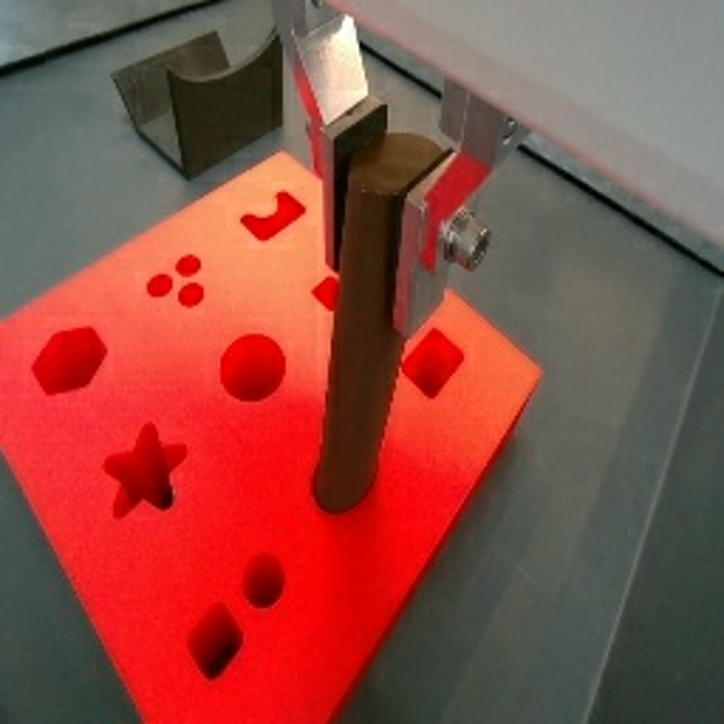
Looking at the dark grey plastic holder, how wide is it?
around 0.145 meters
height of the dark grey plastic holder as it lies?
around 0.067 meters
